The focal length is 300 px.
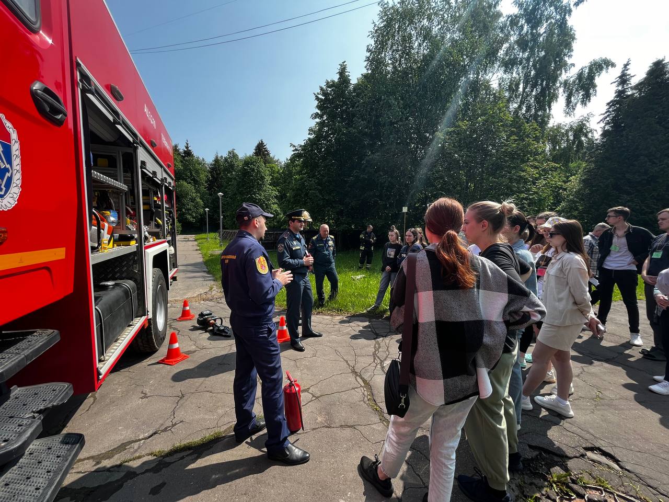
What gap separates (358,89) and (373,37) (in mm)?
3436

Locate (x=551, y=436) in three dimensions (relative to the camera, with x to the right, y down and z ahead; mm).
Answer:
(1923, 1645, 2695)

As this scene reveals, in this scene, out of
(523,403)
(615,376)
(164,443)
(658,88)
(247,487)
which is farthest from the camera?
(658,88)

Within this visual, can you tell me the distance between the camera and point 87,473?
2.22 meters

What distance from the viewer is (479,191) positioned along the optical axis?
57.6 ft

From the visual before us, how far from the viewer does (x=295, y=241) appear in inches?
191

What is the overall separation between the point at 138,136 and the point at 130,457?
3203mm

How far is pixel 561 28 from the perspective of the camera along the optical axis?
20.2 meters

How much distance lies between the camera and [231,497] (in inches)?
80.7

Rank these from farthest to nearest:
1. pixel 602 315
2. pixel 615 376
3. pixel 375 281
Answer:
1. pixel 375 281
2. pixel 602 315
3. pixel 615 376

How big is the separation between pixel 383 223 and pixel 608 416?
18.1 meters

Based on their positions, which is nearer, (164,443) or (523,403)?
(164,443)

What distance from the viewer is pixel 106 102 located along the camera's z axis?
2.49 m

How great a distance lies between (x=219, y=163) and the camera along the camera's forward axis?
199ft

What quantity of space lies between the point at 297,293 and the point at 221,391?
5.82 feet

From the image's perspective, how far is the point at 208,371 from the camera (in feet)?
12.6

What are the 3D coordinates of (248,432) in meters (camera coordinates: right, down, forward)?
(-0.74, 1.55, 2.60)

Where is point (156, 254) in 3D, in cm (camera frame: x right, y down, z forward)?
(-249, 5, 424)

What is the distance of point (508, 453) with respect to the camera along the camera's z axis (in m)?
2.25

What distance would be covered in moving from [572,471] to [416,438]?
1.14m

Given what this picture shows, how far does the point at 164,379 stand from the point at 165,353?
0.87 metres

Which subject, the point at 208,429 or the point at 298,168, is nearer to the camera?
the point at 208,429
